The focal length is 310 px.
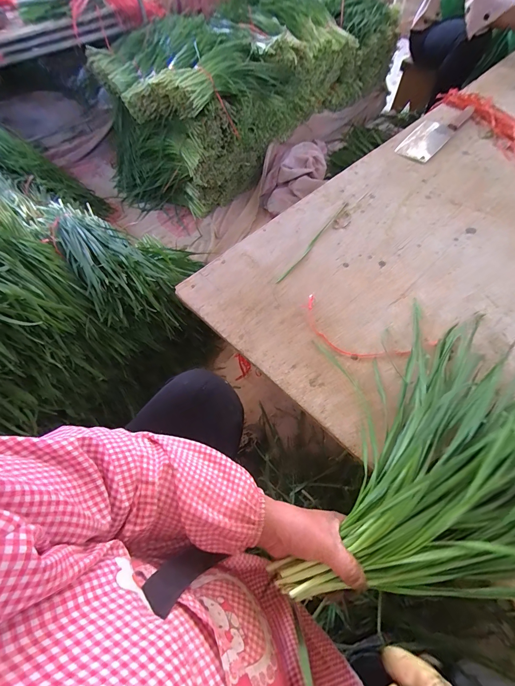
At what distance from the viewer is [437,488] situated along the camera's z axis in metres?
0.328

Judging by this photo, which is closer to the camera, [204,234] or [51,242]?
[51,242]

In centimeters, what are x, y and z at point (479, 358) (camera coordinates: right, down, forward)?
(33.9, 2.3, 47.0)

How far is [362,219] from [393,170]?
0.189 meters

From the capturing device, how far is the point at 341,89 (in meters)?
1.212

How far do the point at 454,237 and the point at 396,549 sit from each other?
1.910ft

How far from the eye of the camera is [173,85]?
91.9cm

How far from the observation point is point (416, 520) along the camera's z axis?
31.9 cm

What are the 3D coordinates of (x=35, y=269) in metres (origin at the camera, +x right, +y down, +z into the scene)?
(-0.436, -0.145, 0.604)

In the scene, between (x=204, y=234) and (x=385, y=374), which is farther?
(x=204, y=234)

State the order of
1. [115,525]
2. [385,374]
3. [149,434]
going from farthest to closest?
[385,374]
[149,434]
[115,525]

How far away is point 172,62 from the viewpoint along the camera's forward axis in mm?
1001

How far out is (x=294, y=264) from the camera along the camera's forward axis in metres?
0.587

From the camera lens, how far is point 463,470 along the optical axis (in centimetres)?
33.1

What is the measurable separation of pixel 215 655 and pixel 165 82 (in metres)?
1.249

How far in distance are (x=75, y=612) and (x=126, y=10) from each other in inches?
68.02

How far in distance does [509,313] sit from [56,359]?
0.805m

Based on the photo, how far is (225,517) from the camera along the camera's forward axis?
318 millimetres

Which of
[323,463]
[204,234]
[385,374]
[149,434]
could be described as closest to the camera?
[149,434]

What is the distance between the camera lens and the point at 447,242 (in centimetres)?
61.6

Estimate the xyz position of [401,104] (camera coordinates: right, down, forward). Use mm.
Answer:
(700, -1160, 1500)

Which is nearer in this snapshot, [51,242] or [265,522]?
[265,522]

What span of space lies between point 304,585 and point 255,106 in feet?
4.108
